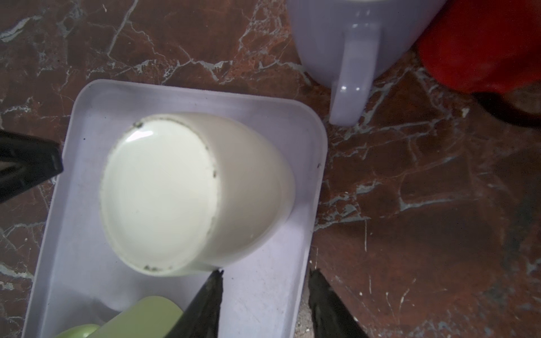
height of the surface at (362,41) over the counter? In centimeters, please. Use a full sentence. Measured up from the counter, the surface at (362,41) is at 7.4 centimeters.
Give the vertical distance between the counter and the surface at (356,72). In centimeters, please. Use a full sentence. Measured up from the counter, the surface at (356,72) is at 7.2 centimeters.
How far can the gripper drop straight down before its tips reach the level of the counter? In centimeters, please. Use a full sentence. To bring its tips level with the counter, the hand must descend 6.7 centimeters.
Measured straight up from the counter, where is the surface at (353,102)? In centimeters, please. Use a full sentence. Measured up from the counter, the surface at (353,102) is at 6.6 centimeters.
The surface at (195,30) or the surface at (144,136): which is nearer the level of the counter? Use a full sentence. The one that's lower is the surface at (195,30).
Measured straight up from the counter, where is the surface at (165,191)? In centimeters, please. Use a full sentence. Measured up from the counter, the surface at (165,191) is at 10.3 centimeters.
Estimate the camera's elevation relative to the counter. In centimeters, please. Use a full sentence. The camera is 16.2 centimeters above the counter.
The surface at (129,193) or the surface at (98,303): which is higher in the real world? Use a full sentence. Of the surface at (129,193) and the surface at (98,303), the surface at (129,193) is higher.
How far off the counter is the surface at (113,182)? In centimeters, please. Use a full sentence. The surface at (113,182) is 10.2 centimeters above the counter.
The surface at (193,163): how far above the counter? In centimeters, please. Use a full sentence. The surface at (193,163) is 10.5 centimeters above the counter.
